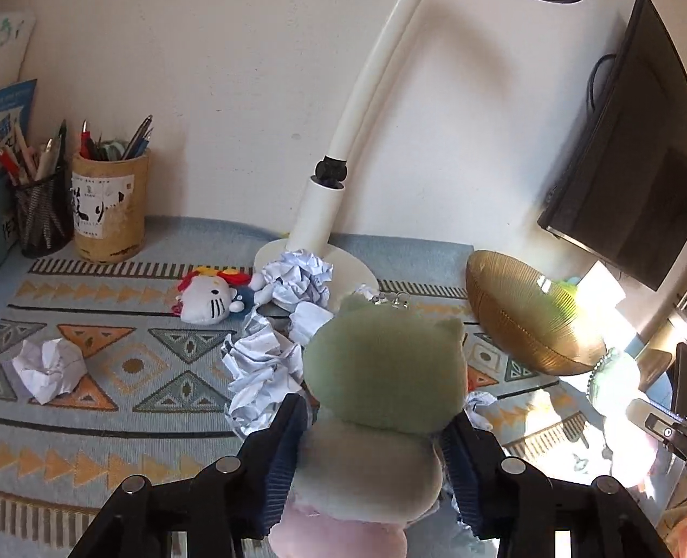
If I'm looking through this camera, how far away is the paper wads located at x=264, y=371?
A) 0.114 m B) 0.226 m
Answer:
B)
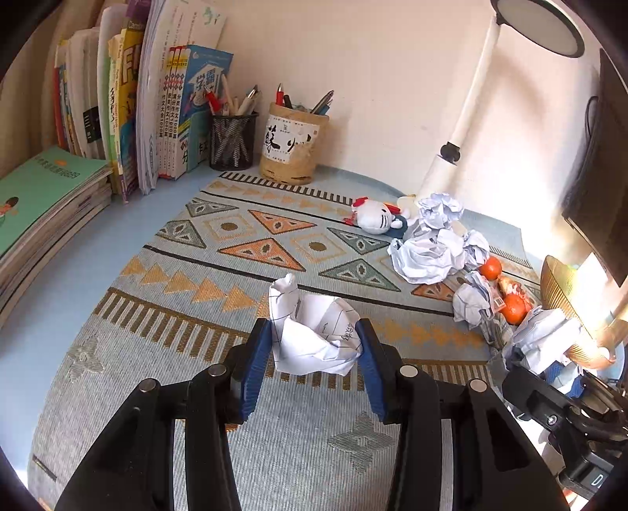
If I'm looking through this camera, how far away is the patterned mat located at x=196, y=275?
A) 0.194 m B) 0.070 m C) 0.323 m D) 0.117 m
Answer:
A)
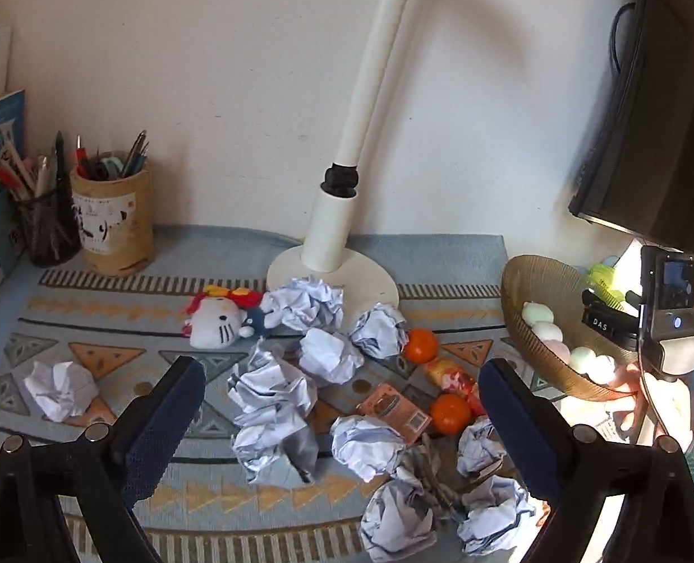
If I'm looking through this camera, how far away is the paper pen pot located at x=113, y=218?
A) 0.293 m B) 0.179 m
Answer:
A)
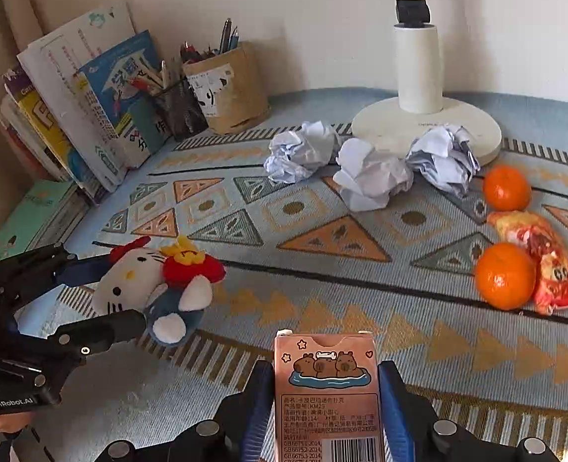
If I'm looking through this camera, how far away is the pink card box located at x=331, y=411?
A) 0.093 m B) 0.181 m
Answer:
A)
